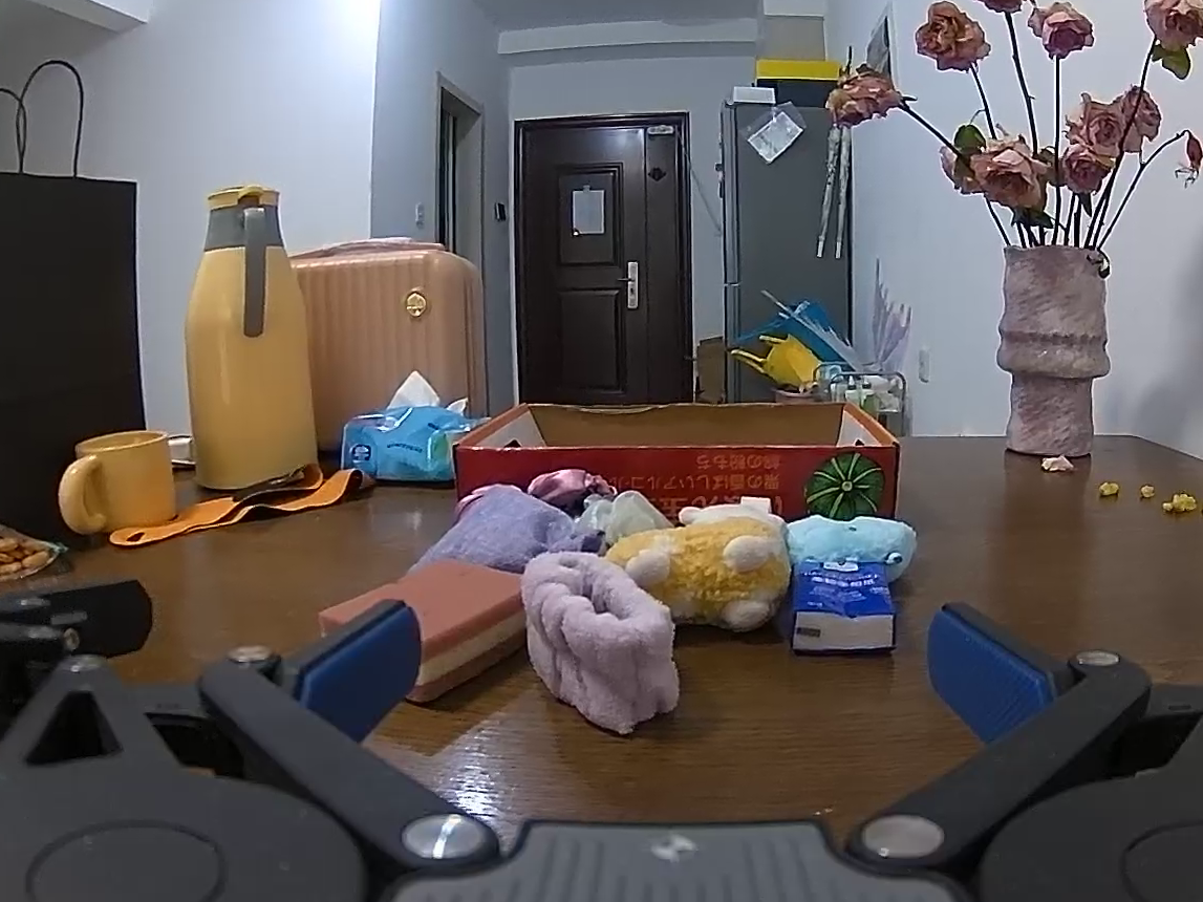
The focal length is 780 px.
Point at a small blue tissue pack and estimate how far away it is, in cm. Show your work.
Location: (841, 607)
Edge pixels: (787, 607), (894, 607)
Apparent size = 894 - 787 = 107 px
True size ≈ 5.5 cm
Distance from the camera = focal length · true size / apparent size = 780 · 5.5 / 107 = 40.1 cm
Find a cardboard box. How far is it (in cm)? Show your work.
Location: (678, 455)
Edge pixels: (455, 462), (897, 462)
Apparent size = 897 - 455 = 442 px
True size ≈ 32.3 cm
Distance from the camera = focal length · true size / apparent size = 780 · 32.3 / 442 = 57.0 cm
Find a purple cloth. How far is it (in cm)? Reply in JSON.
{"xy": [602, 645], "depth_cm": 29.9}
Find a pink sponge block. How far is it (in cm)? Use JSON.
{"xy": [468, 607], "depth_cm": 36.2}
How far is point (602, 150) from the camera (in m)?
4.97
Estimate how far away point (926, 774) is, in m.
0.27
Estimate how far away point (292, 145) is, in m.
2.87
